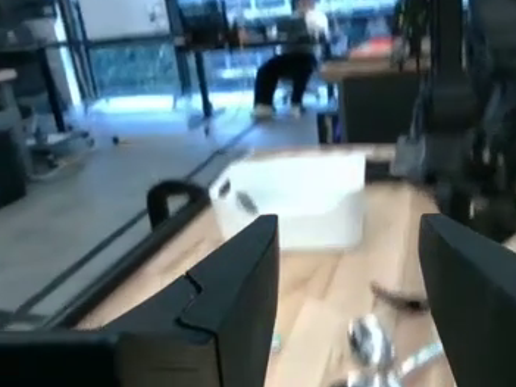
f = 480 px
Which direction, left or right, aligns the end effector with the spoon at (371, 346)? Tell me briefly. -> Right!
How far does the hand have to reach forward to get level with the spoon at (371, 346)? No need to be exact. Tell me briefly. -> Something like 227 millimetres.
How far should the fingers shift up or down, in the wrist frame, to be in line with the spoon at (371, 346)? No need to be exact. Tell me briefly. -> Roughly 236 millimetres down.
